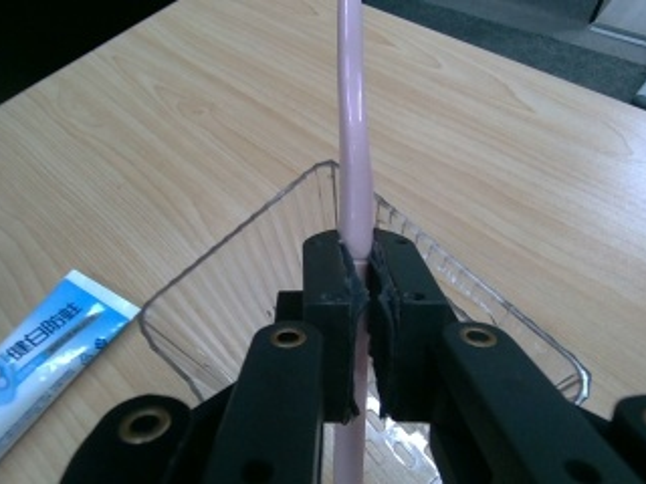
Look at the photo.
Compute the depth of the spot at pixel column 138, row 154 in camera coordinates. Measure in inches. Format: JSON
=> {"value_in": 13.4}
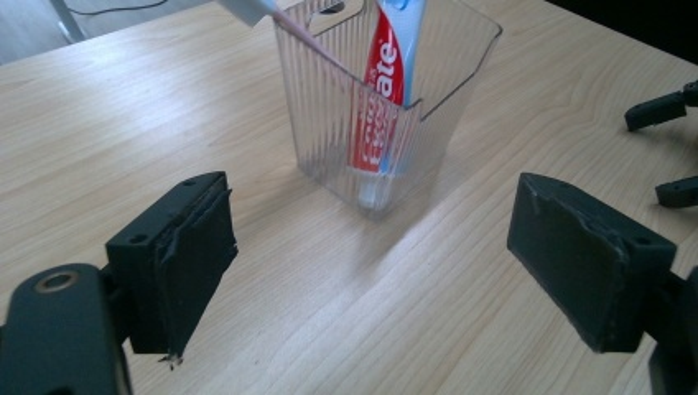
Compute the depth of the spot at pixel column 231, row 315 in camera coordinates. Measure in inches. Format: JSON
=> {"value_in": 8.2}
